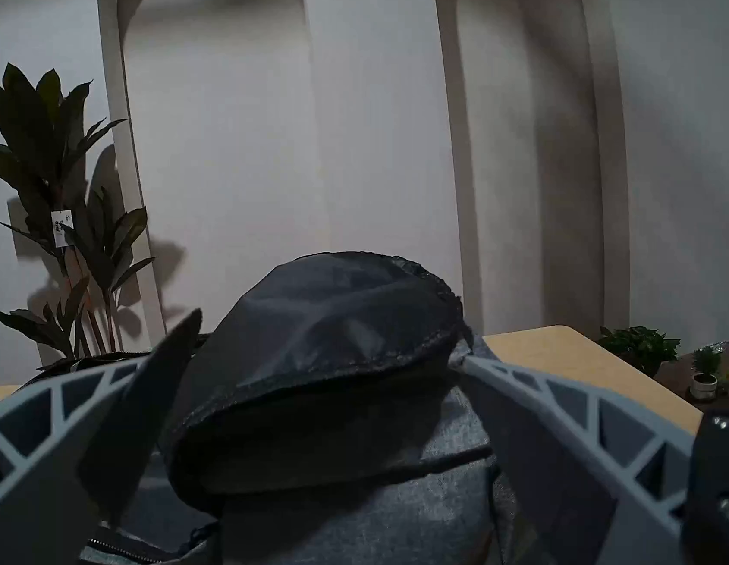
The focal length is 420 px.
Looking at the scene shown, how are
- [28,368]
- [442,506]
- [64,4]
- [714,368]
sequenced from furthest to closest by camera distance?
1. [28,368]
2. [714,368]
3. [64,4]
4. [442,506]

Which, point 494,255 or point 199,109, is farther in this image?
point 494,255

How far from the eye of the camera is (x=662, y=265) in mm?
1863

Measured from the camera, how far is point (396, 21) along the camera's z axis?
1472 millimetres

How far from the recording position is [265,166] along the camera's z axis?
170.4cm

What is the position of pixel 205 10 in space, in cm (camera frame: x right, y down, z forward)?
(-64.4, -111.7, 152.0)

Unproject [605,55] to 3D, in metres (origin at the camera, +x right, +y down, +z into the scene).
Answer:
(1.066, -0.964, 1.681)

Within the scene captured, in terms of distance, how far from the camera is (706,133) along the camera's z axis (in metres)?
1.755

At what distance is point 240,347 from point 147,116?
1721mm

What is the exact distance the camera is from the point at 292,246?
5.895ft

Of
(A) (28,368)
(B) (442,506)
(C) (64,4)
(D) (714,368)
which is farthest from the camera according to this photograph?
(A) (28,368)

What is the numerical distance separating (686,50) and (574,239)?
1018 mm

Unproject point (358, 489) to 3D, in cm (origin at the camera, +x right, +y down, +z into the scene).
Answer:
(-0.2, 10.4, 21.2)

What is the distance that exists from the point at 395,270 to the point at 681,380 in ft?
6.503

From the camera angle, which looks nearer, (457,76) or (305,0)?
(305,0)

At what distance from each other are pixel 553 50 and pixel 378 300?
200.4cm

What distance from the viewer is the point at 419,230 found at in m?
1.672

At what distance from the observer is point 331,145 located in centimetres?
154.5

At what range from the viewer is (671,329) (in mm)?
1955

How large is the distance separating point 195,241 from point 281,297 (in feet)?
5.061

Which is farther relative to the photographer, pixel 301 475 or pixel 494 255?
pixel 494 255

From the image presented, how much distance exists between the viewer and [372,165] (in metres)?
1.585

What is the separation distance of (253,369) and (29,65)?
1841mm
